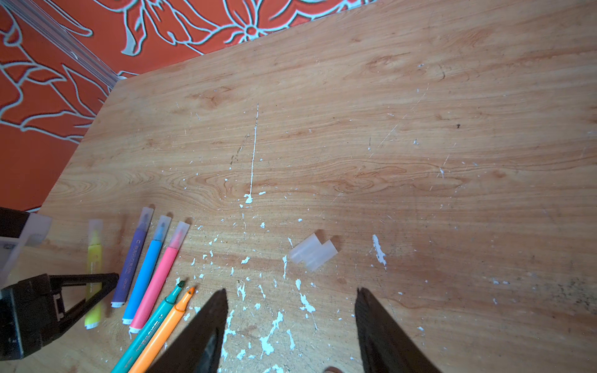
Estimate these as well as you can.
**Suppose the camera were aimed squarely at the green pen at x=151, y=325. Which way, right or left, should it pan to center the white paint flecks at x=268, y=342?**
right

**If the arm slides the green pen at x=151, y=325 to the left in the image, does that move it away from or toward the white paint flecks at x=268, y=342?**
away from

